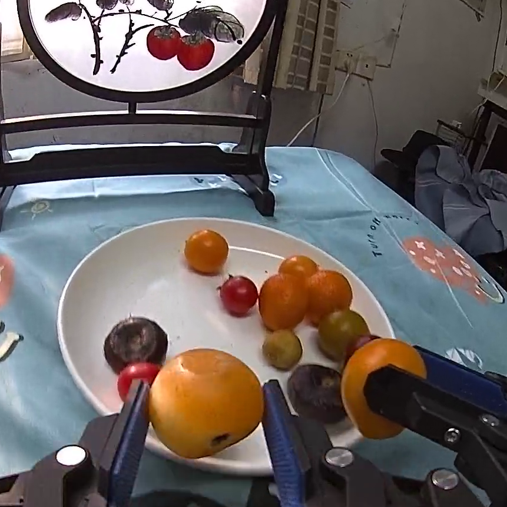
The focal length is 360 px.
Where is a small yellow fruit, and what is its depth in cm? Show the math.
Pixel: (205, 401)
Edges: (152, 426), (255, 375)
Span in the image = √((255 - 152)² + (426 - 375)²) = 115 px
Real span ≈ 3.7 cm
Depth = focal length × real span / span in the image = 360 × 3.7 / 115 = 11.6 cm
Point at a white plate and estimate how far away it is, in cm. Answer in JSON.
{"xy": [136, 274], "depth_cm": 31.2}
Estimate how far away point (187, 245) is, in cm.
32.3
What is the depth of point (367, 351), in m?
0.13
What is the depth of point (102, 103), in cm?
90.6
